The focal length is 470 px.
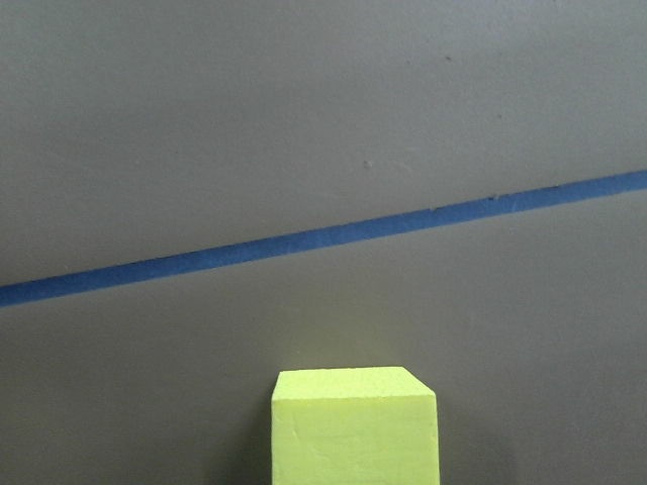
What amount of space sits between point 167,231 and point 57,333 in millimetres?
70

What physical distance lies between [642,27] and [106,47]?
280mm

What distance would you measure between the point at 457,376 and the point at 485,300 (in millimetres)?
40

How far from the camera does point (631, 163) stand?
244 mm

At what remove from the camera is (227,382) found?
0.734 feet

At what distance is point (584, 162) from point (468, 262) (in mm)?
81

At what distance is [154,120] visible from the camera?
23.1 cm

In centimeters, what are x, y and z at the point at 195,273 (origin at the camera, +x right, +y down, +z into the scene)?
(-6.2, 1.4, 22.7)

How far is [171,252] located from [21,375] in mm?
89

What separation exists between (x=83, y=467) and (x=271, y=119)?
18.7 centimetres

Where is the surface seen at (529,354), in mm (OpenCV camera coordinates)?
(102, 54, 233)

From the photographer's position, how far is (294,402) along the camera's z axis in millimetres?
168

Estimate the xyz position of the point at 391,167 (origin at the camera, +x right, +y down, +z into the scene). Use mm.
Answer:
(34, -39, 236)

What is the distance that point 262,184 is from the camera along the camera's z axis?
0.232 metres

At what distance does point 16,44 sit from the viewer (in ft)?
0.756

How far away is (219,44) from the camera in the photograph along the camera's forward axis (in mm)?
236

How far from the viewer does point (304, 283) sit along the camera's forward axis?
0.753 ft

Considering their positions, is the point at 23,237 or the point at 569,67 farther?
the point at 569,67

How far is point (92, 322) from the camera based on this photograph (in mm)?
222
